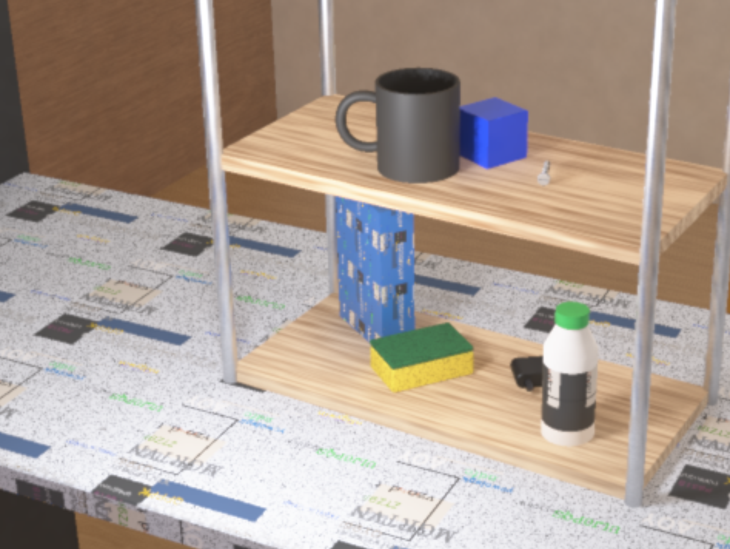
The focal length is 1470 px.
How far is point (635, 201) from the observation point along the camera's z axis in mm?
1259

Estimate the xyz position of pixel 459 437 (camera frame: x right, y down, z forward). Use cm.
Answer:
(8.7, 15.0, 135.5)

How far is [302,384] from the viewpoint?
4.743 feet

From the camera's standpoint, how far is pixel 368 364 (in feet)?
4.846

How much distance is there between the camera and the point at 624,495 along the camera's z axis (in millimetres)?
1280

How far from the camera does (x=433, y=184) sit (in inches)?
51.27

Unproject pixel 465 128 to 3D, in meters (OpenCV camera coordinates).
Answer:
(0.092, -0.133, 1.339)

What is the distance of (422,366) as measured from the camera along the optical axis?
142.5 centimetres

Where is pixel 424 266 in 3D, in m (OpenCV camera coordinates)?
(0.069, -0.010, 1.708)

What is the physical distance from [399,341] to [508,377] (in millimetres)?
113

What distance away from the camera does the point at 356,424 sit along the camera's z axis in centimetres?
140.4

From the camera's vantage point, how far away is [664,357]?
4.933 feet

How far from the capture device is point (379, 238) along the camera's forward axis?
1435 mm
